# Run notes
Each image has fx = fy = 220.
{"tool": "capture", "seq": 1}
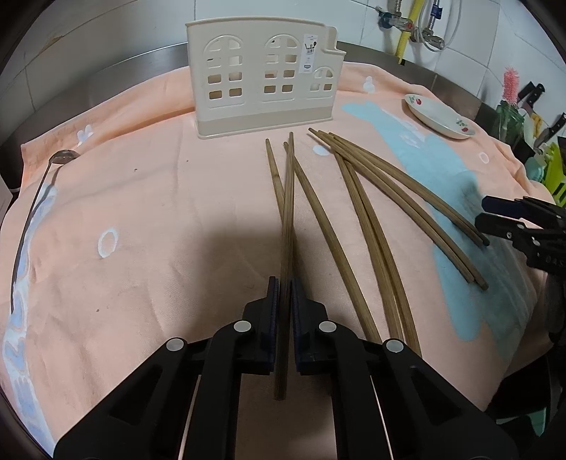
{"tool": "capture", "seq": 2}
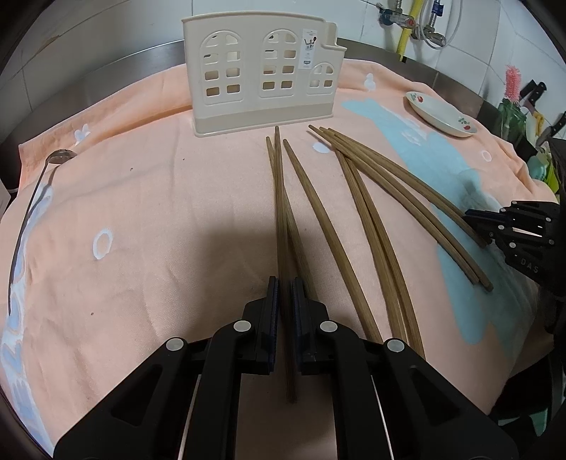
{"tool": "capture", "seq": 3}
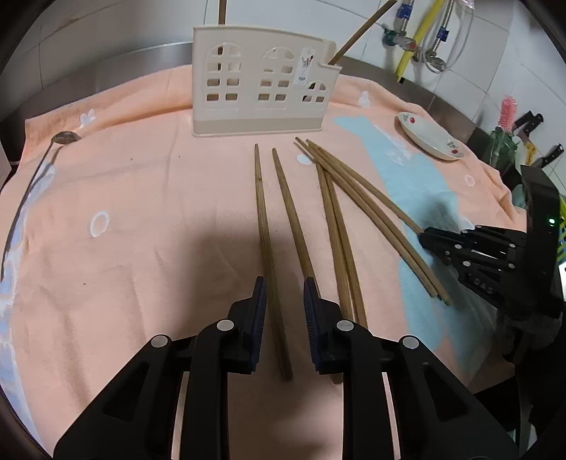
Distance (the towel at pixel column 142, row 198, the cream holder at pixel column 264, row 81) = 18.4 centimeters.
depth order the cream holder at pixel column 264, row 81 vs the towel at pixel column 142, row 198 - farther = The cream holder.
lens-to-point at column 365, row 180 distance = 24.2 centimeters.
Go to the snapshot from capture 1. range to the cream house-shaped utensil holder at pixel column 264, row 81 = 20.0 centimeters.
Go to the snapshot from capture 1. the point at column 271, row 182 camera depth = 19.0 centimeters.
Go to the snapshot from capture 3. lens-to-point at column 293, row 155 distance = 25.0 centimeters.
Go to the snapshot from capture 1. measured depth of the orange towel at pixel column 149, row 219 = 15.3 centimeters.
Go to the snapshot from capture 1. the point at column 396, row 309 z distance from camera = 12.6 centimeters.
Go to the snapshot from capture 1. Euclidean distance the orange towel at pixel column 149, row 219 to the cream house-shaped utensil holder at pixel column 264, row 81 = 18.3 centimeters.
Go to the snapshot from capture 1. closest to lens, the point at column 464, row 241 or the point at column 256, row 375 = The point at column 256, row 375.
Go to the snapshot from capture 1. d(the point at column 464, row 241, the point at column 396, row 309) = 12.5 centimeters.
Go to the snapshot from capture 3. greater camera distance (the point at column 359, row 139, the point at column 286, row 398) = The point at column 359, row 139.
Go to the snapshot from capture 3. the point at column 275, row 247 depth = 16.8 centimeters.
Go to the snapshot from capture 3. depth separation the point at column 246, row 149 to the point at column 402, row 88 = 17.2 centimeters.
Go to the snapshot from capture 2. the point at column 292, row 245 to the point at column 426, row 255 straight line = 11.0 centimeters.
